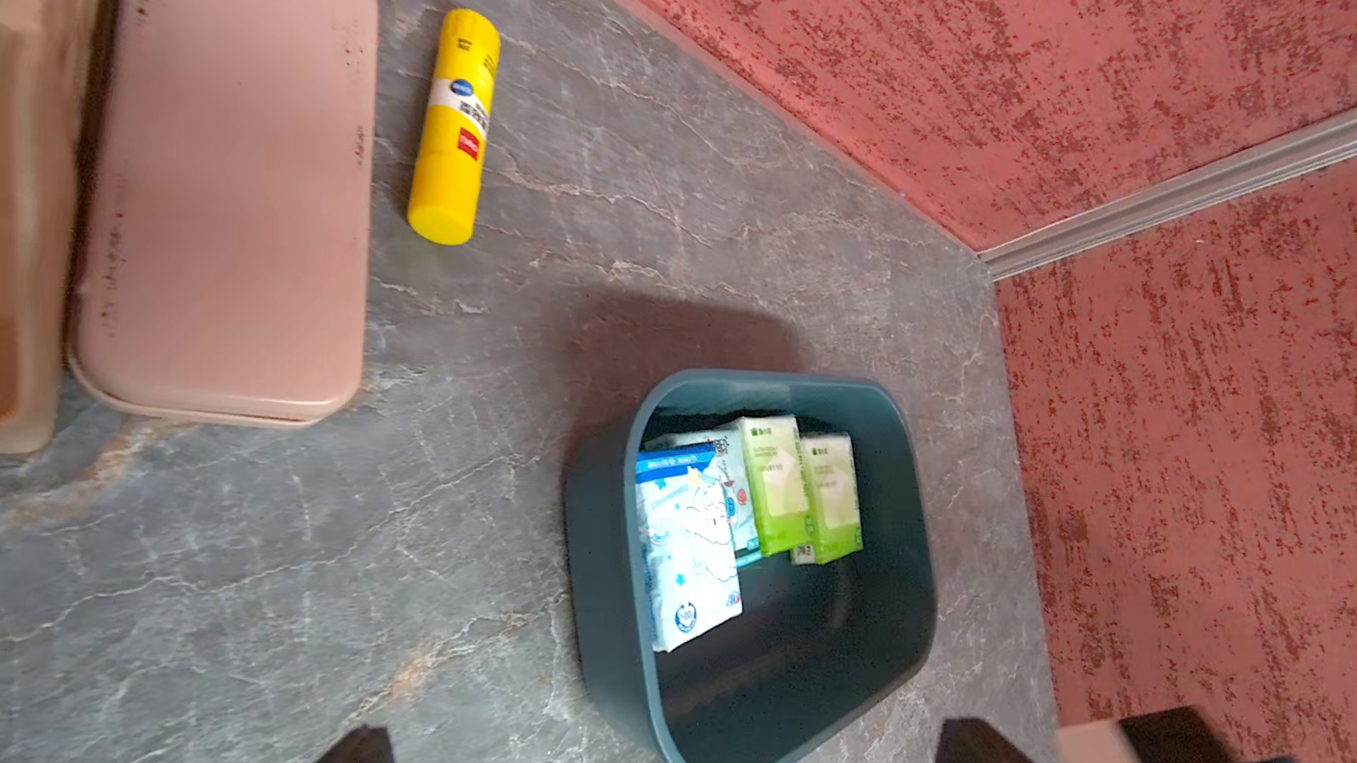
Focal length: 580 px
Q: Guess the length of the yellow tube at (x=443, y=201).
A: 3.9 inches
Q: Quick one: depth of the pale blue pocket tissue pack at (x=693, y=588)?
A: 9.1 inches
